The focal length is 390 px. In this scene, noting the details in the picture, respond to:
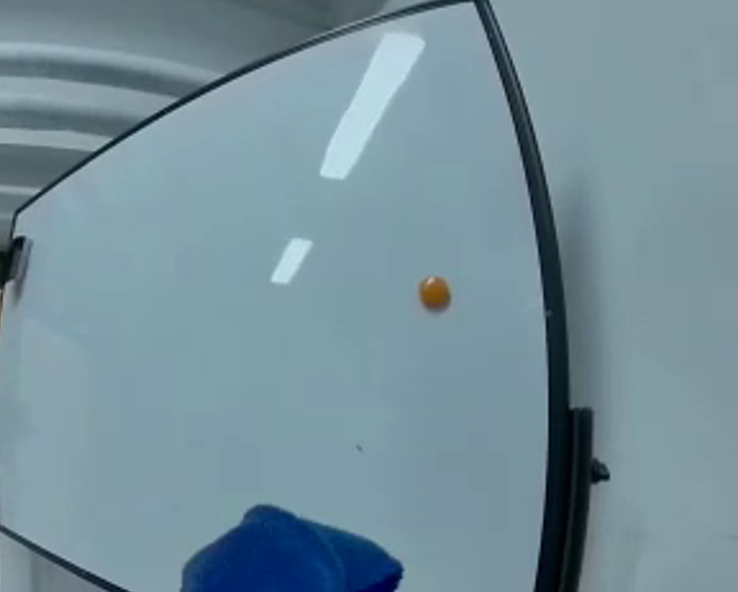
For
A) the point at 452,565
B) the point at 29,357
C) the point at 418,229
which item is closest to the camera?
the point at 452,565

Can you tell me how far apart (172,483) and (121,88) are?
3.414 feet

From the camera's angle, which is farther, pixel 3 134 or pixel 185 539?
pixel 3 134

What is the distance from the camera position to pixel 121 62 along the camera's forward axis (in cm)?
84.6

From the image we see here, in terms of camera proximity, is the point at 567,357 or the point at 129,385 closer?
the point at 567,357

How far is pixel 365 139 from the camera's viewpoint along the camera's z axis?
51.3cm

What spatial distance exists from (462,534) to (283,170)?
0.495 m

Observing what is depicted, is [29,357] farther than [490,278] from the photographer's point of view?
Yes

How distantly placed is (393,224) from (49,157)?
129.4cm

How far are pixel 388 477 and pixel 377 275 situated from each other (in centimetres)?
22.0

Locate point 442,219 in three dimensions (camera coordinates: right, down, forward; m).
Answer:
(0.080, -0.084, 0.450)

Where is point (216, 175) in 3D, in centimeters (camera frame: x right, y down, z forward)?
(-22.3, -19.4, 58.0)

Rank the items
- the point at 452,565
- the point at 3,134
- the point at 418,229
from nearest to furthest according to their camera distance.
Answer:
the point at 452,565
the point at 418,229
the point at 3,134

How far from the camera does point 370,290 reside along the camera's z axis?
0.447 m

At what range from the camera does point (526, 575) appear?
12.23 inches

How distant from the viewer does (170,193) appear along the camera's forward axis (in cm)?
60.8

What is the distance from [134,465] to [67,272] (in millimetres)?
455

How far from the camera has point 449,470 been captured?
14.29 inches

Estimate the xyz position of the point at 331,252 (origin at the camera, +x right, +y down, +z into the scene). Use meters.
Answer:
(-0.043, -0.052, 0.477)

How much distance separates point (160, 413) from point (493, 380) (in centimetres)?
44.1

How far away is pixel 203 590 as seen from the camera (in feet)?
0.237

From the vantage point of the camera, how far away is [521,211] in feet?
1.404

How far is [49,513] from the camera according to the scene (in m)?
0.507
